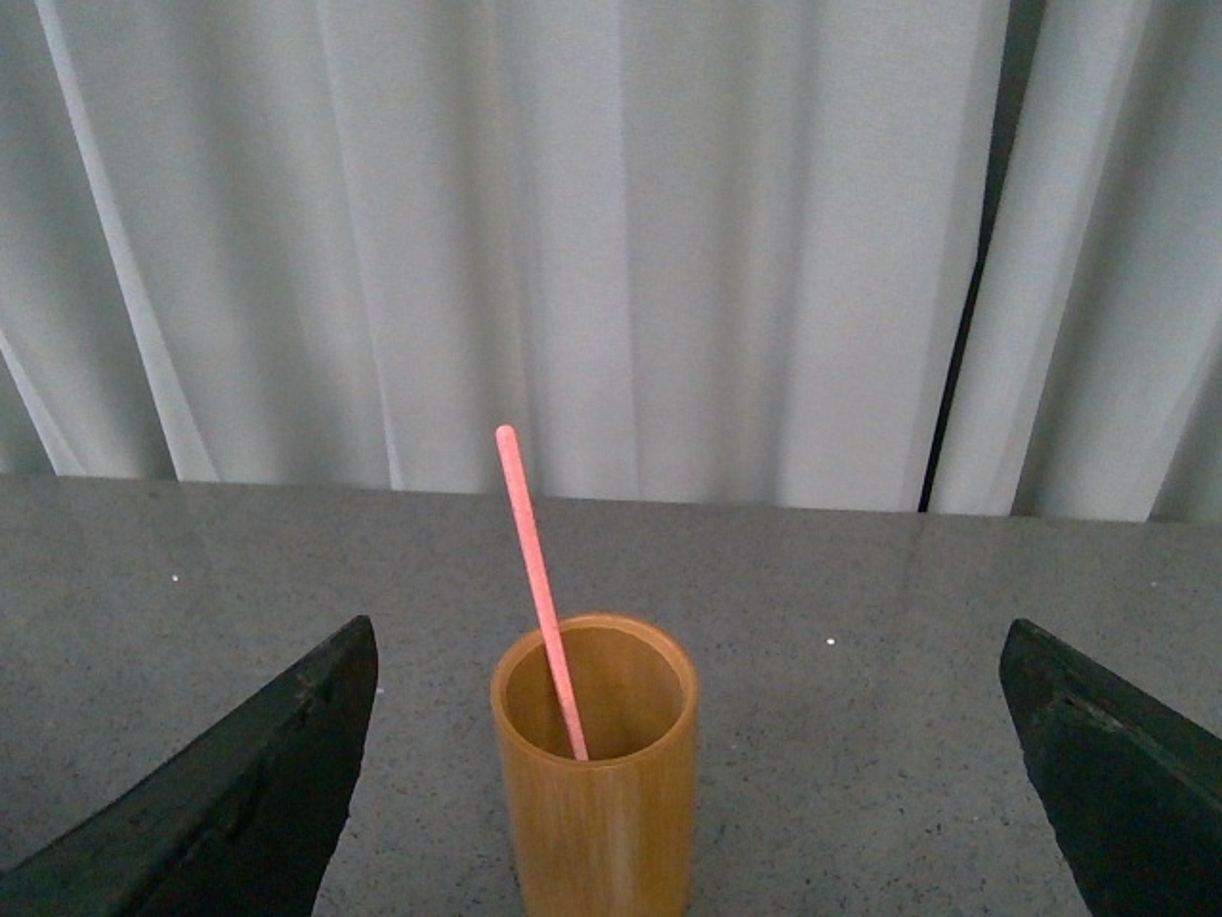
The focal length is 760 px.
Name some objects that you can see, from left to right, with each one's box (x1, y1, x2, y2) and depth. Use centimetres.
1. white curtain: [0, 0, 1222, 518]; 54.4 cm
2. brown cup: [491, 613, 699, 917]; 27.2 cm
3. pink straw: [496, 424, 588, 760]; 30.6 cm

